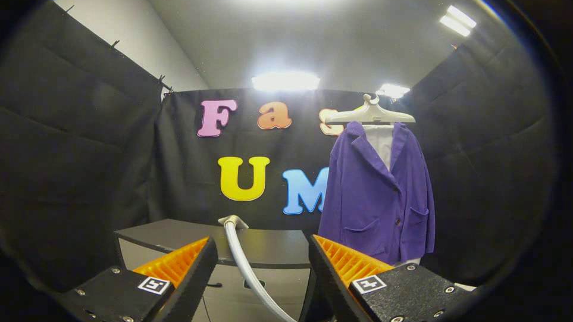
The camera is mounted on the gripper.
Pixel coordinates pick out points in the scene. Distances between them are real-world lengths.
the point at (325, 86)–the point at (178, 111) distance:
2937 mm
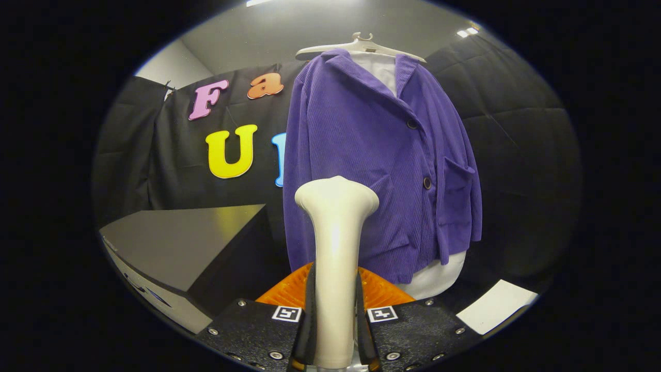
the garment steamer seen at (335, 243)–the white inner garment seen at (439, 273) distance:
338 mm
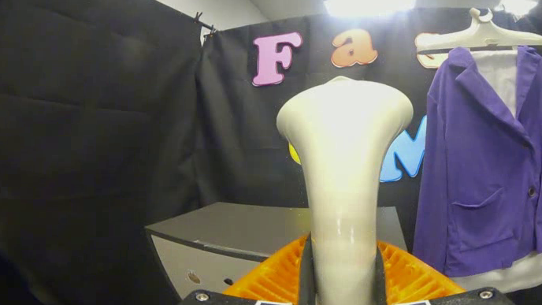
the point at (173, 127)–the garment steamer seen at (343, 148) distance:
1089 mm
